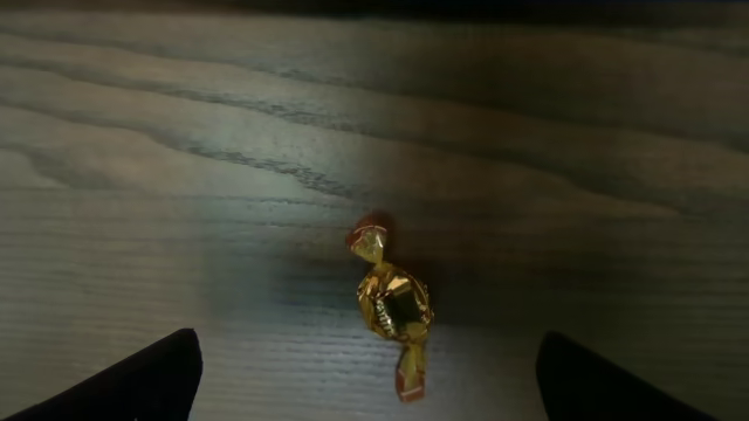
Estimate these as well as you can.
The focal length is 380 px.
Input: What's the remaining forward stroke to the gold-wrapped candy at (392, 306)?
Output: 17 mm.
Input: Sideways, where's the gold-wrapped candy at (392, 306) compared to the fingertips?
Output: 6 mm right.
